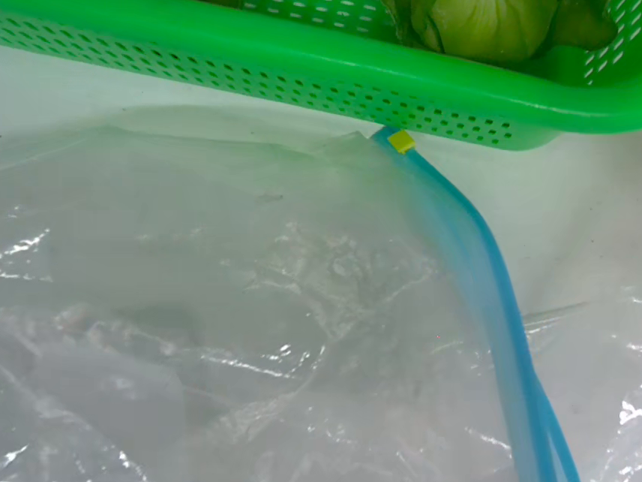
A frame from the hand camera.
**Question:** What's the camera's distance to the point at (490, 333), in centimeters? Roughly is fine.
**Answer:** 22 cm

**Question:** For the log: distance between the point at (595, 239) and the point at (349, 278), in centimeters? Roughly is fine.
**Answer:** 12 cm

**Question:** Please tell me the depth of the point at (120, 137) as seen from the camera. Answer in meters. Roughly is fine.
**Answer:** 0.27 m

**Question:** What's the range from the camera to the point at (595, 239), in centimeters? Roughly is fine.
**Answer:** 23 cm

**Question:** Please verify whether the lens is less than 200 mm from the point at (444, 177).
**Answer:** no

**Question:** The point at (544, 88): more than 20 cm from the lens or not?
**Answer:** no

